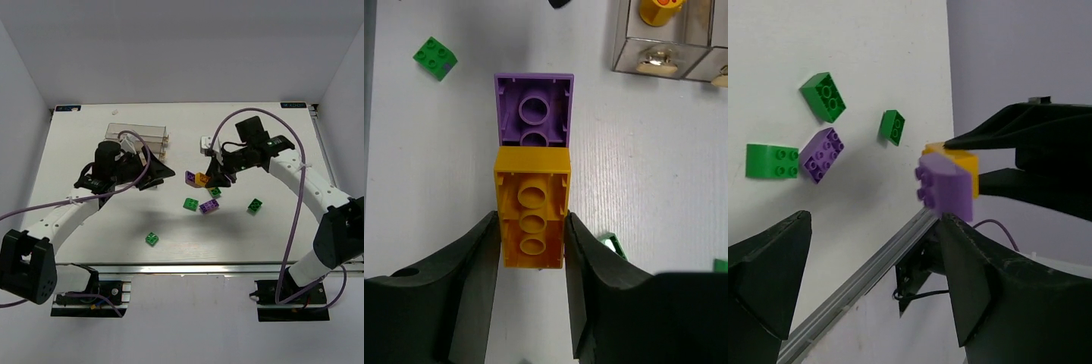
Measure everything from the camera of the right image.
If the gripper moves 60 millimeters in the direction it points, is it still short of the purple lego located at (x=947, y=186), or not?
no
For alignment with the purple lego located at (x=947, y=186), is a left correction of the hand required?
no
